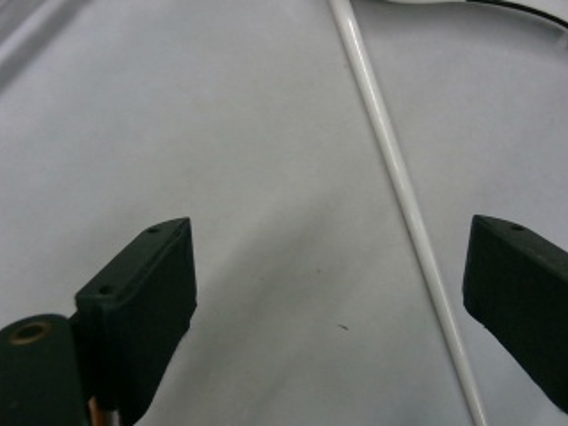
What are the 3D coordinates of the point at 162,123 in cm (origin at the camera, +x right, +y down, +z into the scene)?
(-4.4, -3.3, 14.3)

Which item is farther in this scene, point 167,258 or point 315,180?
point 315,180

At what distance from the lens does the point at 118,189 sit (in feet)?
0.458

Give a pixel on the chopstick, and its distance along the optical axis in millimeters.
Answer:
(402,201), 146 millimeters

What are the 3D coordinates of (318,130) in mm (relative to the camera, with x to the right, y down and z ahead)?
(13, -32, 147)

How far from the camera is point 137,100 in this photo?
0.471 feet

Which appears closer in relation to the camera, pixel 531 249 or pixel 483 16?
pixel 531 249

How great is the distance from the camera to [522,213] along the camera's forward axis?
0.489ft

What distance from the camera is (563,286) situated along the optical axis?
0.068 meters

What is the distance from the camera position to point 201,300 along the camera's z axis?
0.137 meters

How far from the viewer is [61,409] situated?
0.049m

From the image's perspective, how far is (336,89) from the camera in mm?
149

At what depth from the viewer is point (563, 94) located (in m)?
0.156

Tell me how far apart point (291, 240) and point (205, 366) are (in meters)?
0.053

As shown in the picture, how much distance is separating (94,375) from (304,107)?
11.3cm

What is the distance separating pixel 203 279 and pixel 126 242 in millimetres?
30

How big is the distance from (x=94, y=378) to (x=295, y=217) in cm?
8.8
